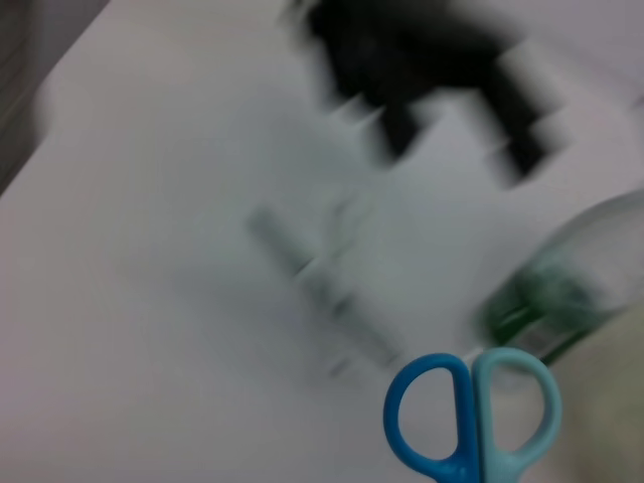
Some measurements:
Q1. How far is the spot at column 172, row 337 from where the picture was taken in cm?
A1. 33.7

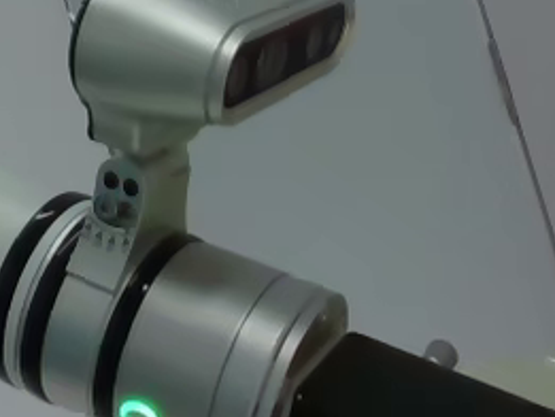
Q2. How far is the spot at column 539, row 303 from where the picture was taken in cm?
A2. 73.3

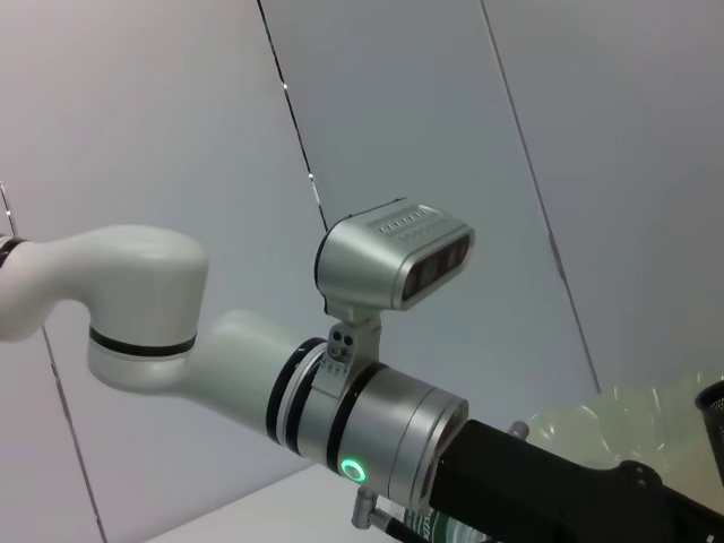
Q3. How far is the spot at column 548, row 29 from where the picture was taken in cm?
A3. 62.9

